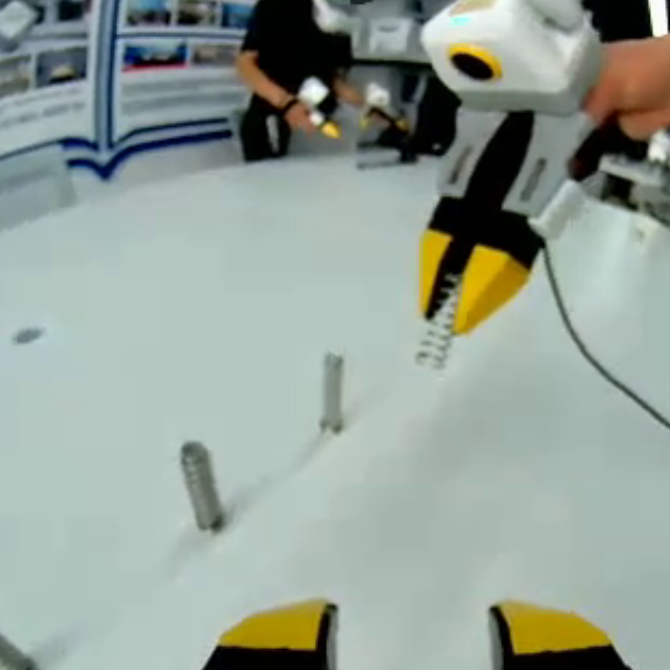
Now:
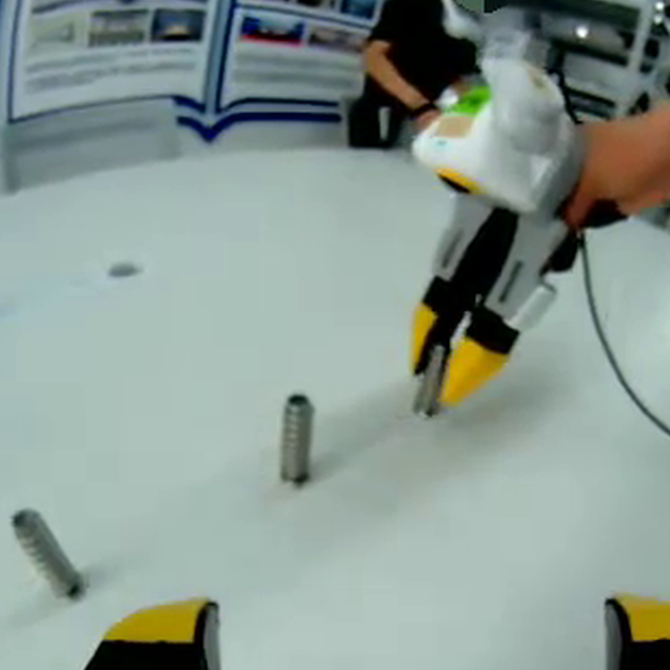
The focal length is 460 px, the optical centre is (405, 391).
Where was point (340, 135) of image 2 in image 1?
[233, 151]
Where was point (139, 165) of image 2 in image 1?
[37, 218]
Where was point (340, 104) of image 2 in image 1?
[230, 120]
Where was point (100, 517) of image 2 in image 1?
[38, 597]
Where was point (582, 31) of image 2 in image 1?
hidden
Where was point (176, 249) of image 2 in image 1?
[76, 303]
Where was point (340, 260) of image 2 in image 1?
[237, 284]
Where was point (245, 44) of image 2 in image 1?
[130, 74]
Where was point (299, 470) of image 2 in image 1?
[212, 517]
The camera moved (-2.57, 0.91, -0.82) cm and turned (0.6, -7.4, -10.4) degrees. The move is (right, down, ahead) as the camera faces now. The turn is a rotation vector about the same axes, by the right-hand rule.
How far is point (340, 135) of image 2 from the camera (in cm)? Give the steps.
Match in image 1: (233, 151)
Lens distortion: too large to triangulate
Depth by eye: about 239.1 cm
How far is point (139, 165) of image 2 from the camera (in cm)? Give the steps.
Match in image 1: (37, 218)
Lens distortion: too large to triangulate
Depth by eye: about 79.6 cm
